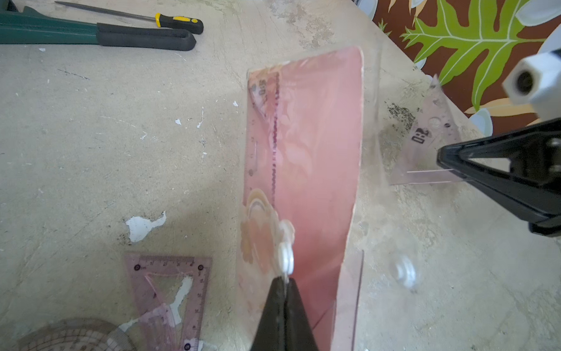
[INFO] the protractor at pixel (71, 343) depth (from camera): 14 centimeters.
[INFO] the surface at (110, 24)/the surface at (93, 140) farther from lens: The surface at (110, 24).
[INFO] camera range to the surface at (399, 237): 24 centimeters.
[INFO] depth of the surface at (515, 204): 16 centimeters.
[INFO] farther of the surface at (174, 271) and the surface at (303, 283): The surface at (174, 271).
